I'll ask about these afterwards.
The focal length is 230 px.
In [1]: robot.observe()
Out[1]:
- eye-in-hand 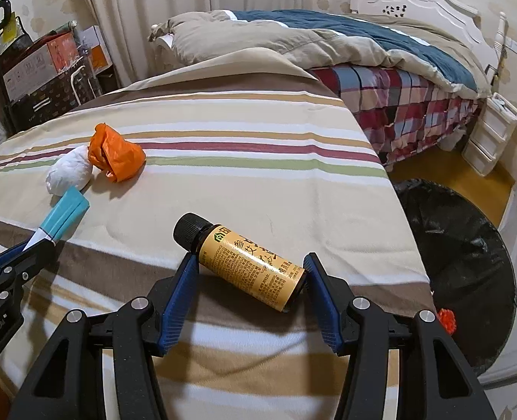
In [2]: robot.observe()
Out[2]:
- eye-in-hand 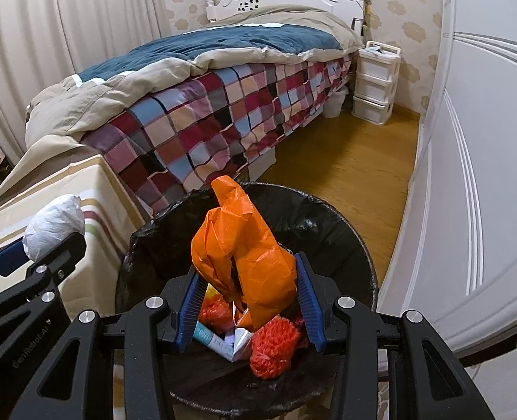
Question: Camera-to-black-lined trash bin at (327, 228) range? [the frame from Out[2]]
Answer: about 26.9 cm

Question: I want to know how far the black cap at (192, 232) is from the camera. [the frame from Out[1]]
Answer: about 11.5 cm

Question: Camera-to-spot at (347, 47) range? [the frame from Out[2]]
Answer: about 108.9 cm

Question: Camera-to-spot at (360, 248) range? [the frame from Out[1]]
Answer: about 13.7 cm

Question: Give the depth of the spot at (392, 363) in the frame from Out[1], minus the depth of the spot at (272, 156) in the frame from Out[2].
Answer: -109.8 cm

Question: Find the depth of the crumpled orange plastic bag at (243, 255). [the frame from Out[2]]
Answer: about 9.4 cm

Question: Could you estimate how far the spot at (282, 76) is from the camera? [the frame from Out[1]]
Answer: about 28.4 cm

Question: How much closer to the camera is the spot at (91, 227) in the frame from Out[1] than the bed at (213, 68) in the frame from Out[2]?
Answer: 40.4 cm

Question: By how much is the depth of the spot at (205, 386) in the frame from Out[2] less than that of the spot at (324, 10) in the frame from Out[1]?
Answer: 157.3 cm

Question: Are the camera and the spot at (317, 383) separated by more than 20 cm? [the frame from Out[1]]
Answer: no

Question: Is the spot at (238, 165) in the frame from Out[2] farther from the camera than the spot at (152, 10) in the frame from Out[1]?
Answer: no

